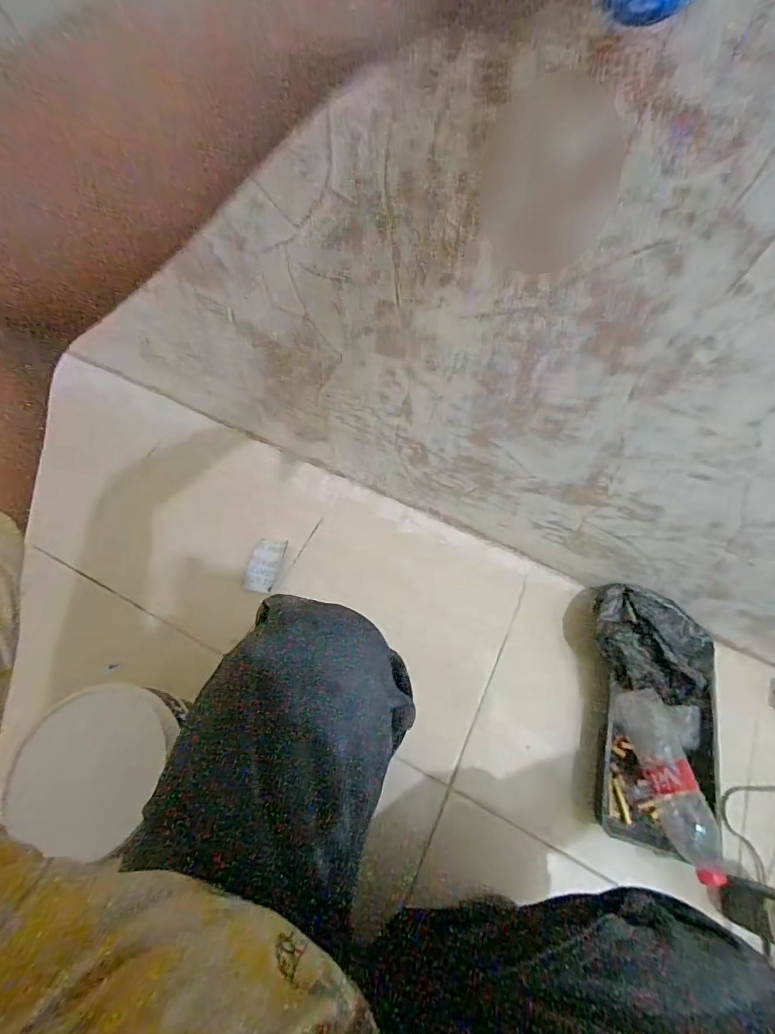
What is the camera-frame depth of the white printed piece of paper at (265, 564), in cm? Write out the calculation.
Edge pixels: (272, 541), (257, 593)
Actual span across the line of sight ≈ 10.0 cm
Span in pixels = √((272 − 257)² + (593 − 541)²) = 54 px
Focal length ≈ 440 px
Distance from the camera = focal length × actual span ÷ span in pixels = 440 × 10.0 ÷ 54 = 81.5 cm
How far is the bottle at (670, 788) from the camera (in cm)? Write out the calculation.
Edge pixels: (637, 690), (722, 886)
Actual span across the line of sight ≈ 29.1 cm
Span in pixels = √((722 − 637)² + (886 − 690)²) = 214 px
Distance from the camera = focal length × actual span ÷ span in pixels = 440 × 29.1 ÷ 214 = 59.8 cm
